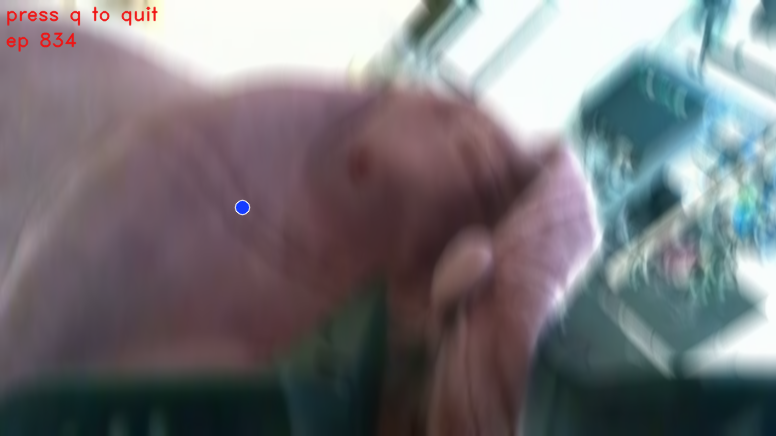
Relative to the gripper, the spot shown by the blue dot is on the left.
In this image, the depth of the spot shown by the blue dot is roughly 10.5 centimeters.
